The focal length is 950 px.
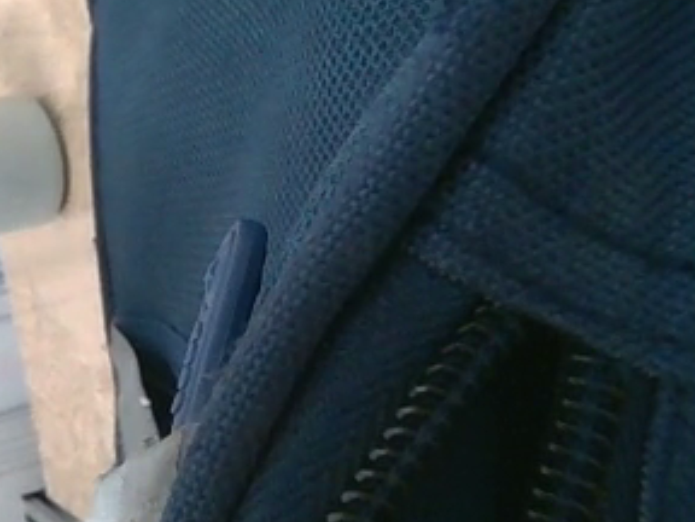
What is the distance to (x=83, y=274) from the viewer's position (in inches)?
20.38

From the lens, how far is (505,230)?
66 mm

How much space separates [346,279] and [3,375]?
0.709 m

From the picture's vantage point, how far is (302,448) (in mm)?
65

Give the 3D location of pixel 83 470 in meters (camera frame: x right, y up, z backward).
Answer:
(-0.171, -0.136, -0.594)

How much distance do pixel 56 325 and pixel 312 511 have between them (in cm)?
54.1

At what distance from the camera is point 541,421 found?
7.8cm

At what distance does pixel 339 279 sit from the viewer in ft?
0.208

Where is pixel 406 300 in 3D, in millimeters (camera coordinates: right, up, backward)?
(4, -3, -65)

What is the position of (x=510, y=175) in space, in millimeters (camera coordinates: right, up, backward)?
(11, 6, -65)

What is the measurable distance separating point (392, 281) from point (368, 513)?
1.6 centimetres

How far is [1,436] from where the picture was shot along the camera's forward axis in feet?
2.347

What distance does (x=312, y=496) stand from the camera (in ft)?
0.212

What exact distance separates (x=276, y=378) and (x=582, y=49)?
1.17 inches

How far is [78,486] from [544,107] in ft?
1.955

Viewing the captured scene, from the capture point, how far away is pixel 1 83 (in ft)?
1.851

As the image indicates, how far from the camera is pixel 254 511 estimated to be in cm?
6.4
